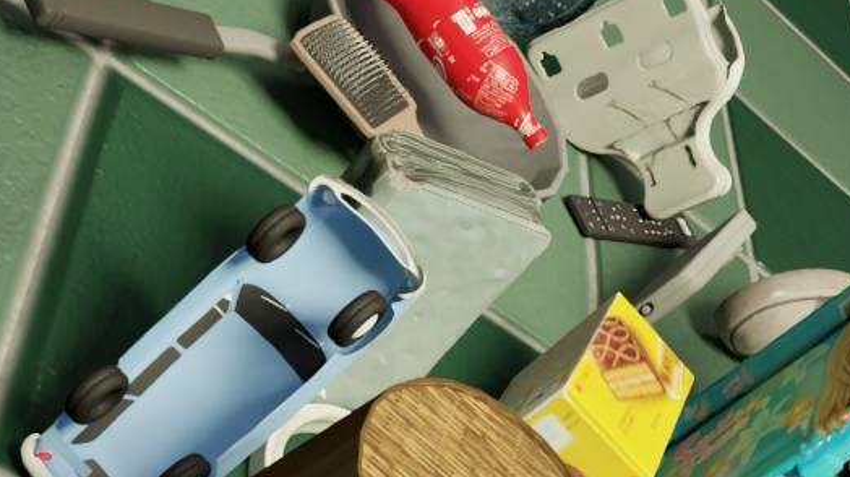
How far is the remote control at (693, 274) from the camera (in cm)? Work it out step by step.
Edge pixels: (640, 314), (752, 217)
True size across the view ≈ 9.2 cm
Size in pixels = √((752 - 640)² + (314 - 217)²) = 148 px
Focal length ≈ 1490 px
Depth = focal length · true size / size in pixels = 1490 · 9.2 / 148 = 92.6 cm
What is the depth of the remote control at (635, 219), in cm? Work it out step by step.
Edge pixels: (568, 214), (690, 232)
True size across the view ≈ 8.2 cm
Size in pixels = √((690 - 568)² + (232 - 214)²) = 123 px
Depth = focal length · true size / size in pixels = 1490 · 8.2 / 123 = 99.3 cm
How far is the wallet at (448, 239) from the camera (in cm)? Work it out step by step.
Edge pixels: (377, 135), (377, 394)
True size across the view ≈ 10.9 cm
Size in pixels = 394 - 135 = 259 px
Depth = focal length · true size / size in pixels = 1490 · 10.9 / 259 = 62.7 cm
